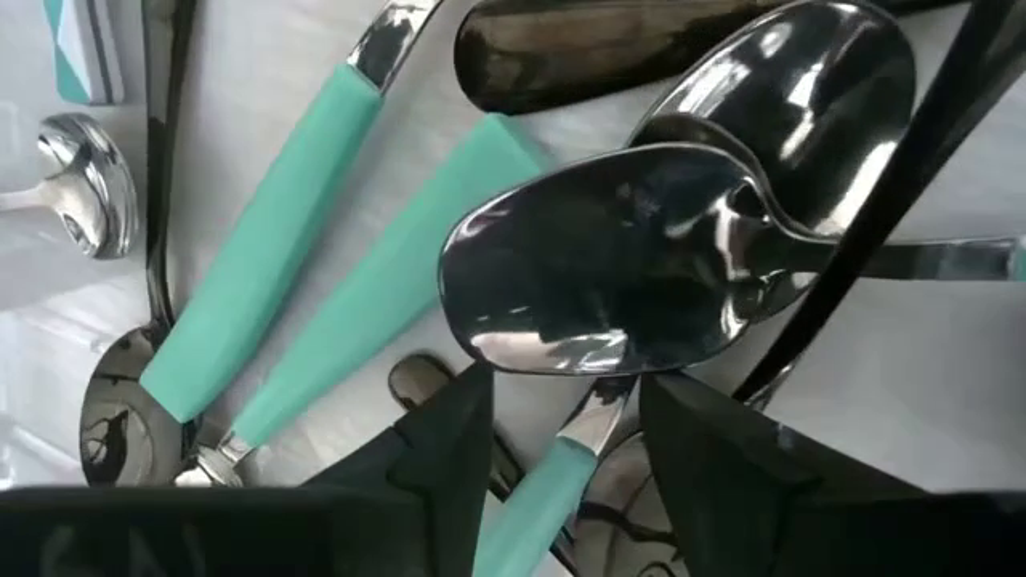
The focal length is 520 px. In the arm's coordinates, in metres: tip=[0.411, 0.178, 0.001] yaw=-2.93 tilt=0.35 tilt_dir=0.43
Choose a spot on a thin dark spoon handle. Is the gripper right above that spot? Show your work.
Thin dark spoon handle: pixel (985, 63)
Spot straight below the gripper: (564, 379)
Error right in the picture ~ 0.051 m
Error up in the picture ~ 0.062 m
Picture right, in the arm's axes = (cos(yaw), sin(yaw)) = (cos(-2.93), sin(-2.93)) = (-0.978, -0.210)
Picture up, in the arm's axes = (-sin(yaw), cos(yaw)) = (0.210, -0.978)
Move = error right * picture right + error up * picture up = 0.051 * (-0.978, -0.210) + 0.062 * (0.210, -0.978) = (-0.037, -0.071) m
Goal = tip + move = (0.411, 0.178) + (-0.037, -0.071) = (0.374, 0.107) m
Length of the move = sqrt((-0.037)**2 + (-0.071)**2) = 0.080 m
Lined up (within 0.02 m)? 0.080 >= 0.02, so no
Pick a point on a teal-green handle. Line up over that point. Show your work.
Teal-green handle: pixel (209, 347)
Spot straight below the gripper: (564, 379)
Error right in the picture ~ -0.083 m
Error up in the picture ~ -0.002 m
Picture right, in the arm's axes = (cos(yaw), sin(yaw)) = (cos(-2.93), sin(-2.93)) = (-0.978, -0.210)
Picture up, in the arm's axes = (-sin(yaw), cos(yaw)) = (0.210, -0.978)
Move = error right * picture right + error up * picture up = -0.083 * (-0.978, -0.210) + (-0.002) * (0.210, -0.978) = (0.081, 0.019) m
Goal = tip + move = (0.411, 0.178) + (0.081, 0.019) = (0.492, 0.197) m
Length of the move = sqrt(0.081**2 + 0.019**2) = 0.083 m
Lined up to begin with (within 0.02 m)? 0.083 >= 0.02, so no
